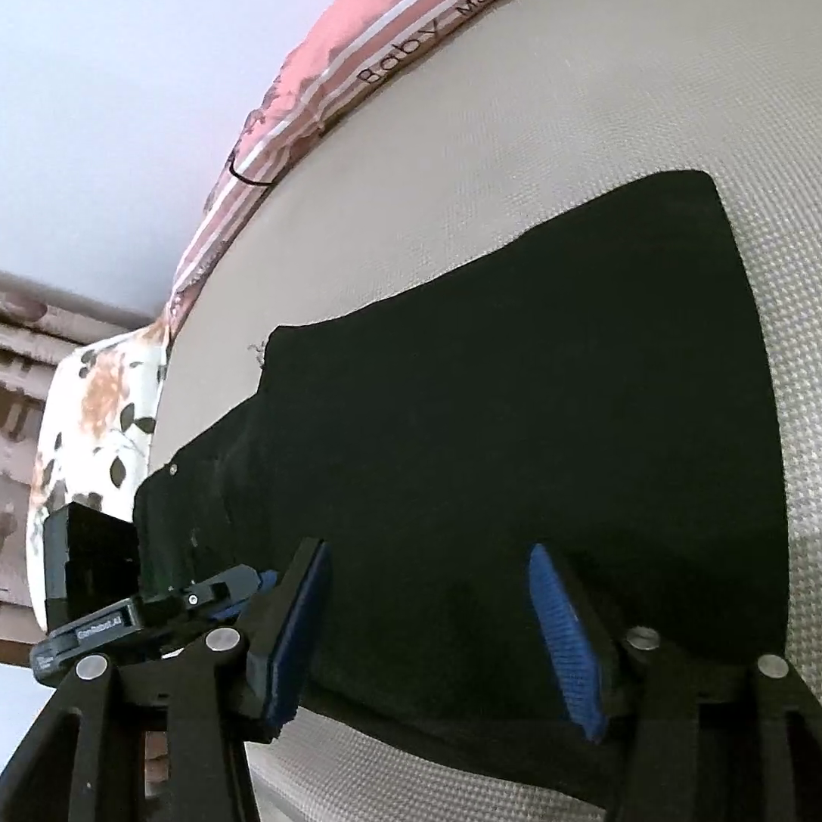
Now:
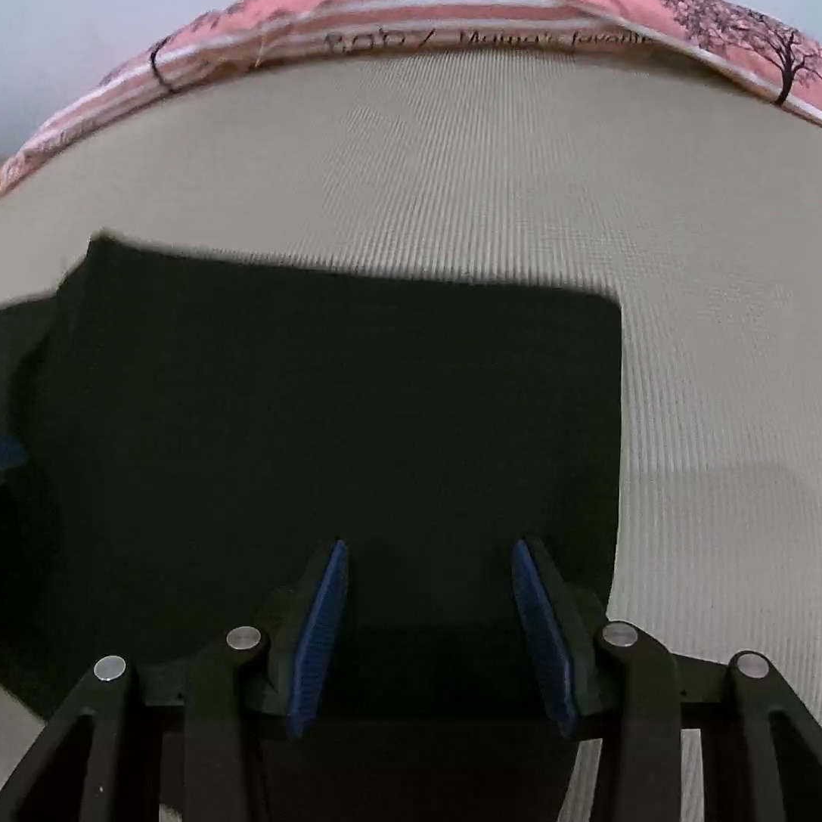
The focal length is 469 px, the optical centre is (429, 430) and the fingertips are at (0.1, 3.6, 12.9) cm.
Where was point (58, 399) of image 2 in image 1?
[294, 467]
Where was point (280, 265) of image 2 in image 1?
[424, 282]
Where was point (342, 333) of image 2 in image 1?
[489, 317]
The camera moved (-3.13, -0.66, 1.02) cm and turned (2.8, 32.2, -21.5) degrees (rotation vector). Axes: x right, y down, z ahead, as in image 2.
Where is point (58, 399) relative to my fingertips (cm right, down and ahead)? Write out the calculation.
In image 1: (294, 467)
Lens distortion: too large to triangulate
Estimated depth ≈ 15.8 cm
Right of the camera ≈ -16.3 cm
Down from the camera ≈ -1.4 cm
Offset = (right, down, depth) - fingertips = (-16.3, -1.4, 15.8) - (0.1, 3.6, 12.9) = (-16.4, -5.0, 2.9) cm
Between the fingers? no
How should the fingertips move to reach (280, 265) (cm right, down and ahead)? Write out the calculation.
In image 1: (424, 282)
Lens distortion: too large to triangulate
Estimated depth ≈ 17.6 cm
Right of the camera ≈ -6.1 cm
Down from the camera ≈ -6.7 cm
Offset = (right, down, depth) - fingertips = (-6.1, -6.7, 17.6) - (0.1, 3.6, 12.9) = (-6.2, -10.3, 4.7) cm
Between the fingers? no
